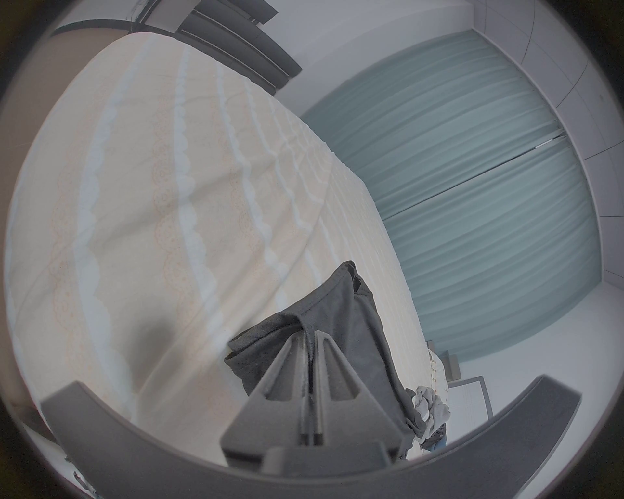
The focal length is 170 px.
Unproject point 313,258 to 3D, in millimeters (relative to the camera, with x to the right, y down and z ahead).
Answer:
(3, 13, 232)

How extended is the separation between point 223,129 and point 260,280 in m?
0.199

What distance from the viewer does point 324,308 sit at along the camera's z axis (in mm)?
202

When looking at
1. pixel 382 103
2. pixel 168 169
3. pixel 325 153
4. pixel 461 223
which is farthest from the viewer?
pixel 382 103

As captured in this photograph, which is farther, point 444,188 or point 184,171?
point 444,188

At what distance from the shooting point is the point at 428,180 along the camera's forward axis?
1.200m

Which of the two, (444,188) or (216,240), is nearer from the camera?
(216,240)

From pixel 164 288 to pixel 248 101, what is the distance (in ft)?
1.190

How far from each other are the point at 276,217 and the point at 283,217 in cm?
1.3

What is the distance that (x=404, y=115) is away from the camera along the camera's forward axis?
1197 mm

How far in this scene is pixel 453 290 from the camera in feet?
3.894

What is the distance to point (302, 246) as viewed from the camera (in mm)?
215

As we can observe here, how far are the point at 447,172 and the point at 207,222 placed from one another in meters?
1.700

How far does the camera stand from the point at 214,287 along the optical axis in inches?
4.39

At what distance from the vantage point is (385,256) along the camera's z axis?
0.712 m

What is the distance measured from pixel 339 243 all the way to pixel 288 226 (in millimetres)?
147

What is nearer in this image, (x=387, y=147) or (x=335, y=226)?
(x=335, y=226)

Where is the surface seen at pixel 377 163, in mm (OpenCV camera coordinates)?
(614, -797, 1405)

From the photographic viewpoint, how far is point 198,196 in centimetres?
12.5

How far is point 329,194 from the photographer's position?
0.395 metres

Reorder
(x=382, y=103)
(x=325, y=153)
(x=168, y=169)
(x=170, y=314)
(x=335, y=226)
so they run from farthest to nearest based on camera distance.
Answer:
1. (x=382, y=103)
2. (x=325, y=153)
3. (x=335, y=226)
4. (x=168, y=169)
5. (x=170, y=314)

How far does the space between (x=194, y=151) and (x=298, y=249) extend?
0.159 m

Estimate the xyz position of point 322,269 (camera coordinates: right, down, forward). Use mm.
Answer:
(16, 30, 240)
